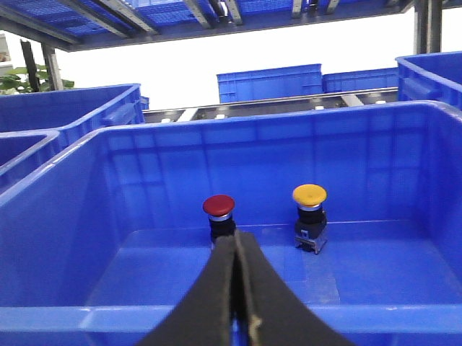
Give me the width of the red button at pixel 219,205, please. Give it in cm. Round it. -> 4 cm
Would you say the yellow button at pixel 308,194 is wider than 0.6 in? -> Yes
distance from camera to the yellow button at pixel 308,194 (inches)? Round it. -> Looks like 16 in.
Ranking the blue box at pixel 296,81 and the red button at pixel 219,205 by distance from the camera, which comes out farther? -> The blue box, I'd say.
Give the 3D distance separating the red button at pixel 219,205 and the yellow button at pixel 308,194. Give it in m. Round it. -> About 0.11 m apart.
